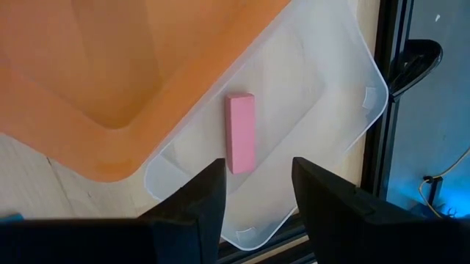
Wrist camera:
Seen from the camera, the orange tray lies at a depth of 18.0 cm.
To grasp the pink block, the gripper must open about 2.7 cm.
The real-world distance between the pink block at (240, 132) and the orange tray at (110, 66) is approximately 11.9 cm.
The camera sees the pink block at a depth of 22.3 cm.
